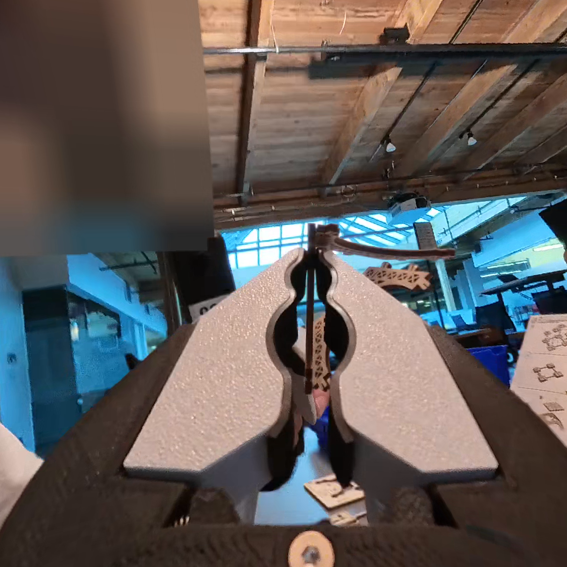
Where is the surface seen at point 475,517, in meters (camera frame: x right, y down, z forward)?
(0.029, 0.035, 0.055)

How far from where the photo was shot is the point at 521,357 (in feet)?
1.63

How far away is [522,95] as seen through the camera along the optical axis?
4.69m

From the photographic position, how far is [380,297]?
10.3cm

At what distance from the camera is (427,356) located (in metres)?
0.08

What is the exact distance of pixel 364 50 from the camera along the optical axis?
2936 mm

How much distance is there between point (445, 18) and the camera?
332.3cm

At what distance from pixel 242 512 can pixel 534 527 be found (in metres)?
0.05

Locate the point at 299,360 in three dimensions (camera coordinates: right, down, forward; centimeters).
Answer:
(1.0, 4.3, 21.6)

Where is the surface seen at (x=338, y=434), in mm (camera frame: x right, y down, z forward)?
(11, 28, 71)

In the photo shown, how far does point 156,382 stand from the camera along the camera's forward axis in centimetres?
8.1

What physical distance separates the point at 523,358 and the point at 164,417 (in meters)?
0.55

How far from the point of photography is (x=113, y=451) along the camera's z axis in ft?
0.22

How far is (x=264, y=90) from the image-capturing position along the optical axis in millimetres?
3826
